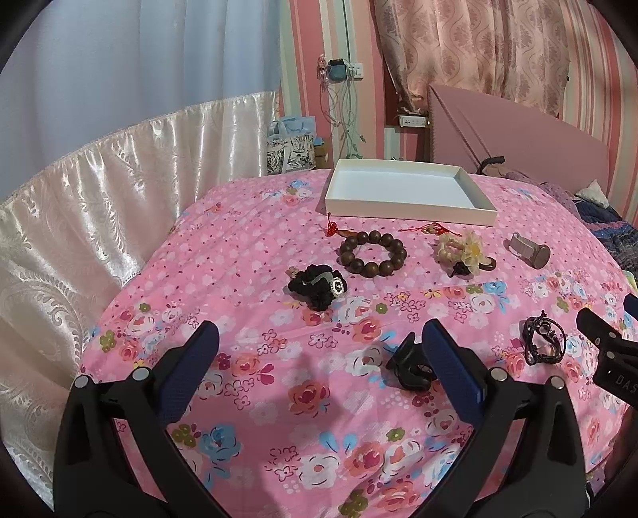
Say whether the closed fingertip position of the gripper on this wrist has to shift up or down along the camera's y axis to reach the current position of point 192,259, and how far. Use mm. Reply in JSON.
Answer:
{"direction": "up", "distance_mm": 25}

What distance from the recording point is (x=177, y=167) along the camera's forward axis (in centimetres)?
45.6

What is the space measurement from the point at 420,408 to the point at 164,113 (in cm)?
59.7

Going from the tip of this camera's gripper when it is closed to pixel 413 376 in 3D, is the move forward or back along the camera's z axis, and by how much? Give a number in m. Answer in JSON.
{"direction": "forward", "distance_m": 0.048}

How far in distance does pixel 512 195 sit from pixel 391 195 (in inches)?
13.04

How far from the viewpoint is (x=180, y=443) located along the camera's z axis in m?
0.15

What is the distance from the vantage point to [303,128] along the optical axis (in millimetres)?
1136

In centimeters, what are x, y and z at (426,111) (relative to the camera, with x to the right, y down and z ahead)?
(58.2, -76.7, 107.7)

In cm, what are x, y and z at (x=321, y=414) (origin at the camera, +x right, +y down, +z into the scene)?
(0.3, 13.9, 18.1)

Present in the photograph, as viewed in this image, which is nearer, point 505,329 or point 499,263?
point 505,329

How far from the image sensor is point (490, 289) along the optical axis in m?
0.27

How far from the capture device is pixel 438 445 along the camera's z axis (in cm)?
14.0

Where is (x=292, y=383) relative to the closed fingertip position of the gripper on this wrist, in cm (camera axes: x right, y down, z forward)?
(-2.4, 8.6, 7.8)

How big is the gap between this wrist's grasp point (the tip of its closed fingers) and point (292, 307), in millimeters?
159

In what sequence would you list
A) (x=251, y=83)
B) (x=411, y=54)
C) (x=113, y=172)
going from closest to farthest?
1. (x=113, y=172)
2. (x=251, y=83)
3. (x=411, y=54)

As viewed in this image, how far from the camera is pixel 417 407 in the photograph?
6.83 inches

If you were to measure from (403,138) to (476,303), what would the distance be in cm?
121.0

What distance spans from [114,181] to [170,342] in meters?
0.27

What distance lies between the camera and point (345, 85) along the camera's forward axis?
1.05 m

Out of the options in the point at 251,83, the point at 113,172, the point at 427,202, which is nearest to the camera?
the point at 113,172

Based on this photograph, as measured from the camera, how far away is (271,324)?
0.867ft

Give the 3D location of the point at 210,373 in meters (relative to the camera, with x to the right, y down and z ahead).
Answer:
(-0.110, 0.123, 0.215)

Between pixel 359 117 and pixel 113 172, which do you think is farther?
pixel 359 117

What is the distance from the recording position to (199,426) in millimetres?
169

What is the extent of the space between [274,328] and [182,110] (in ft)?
1.57

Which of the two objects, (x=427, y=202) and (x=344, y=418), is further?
(x=427, y=202)

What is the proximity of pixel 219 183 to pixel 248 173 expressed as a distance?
107 millimetres
